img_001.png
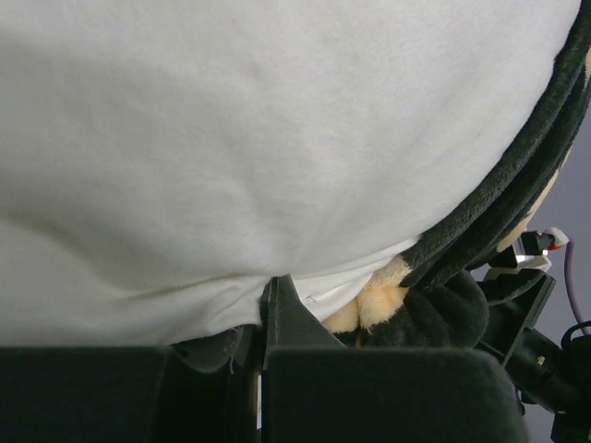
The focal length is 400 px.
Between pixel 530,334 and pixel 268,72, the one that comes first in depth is pixel 268,72.
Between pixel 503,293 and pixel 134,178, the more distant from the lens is pixel 503,293.
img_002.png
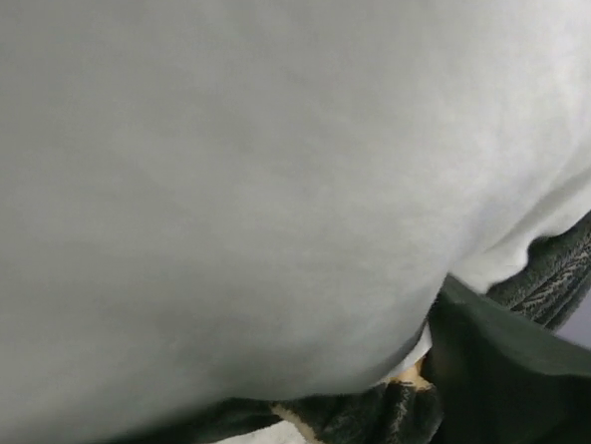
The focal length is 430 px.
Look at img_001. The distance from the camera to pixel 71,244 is 9.8 cm.
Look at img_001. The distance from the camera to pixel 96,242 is 9.8 cm.
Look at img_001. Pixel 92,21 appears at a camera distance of 8.3 cm.
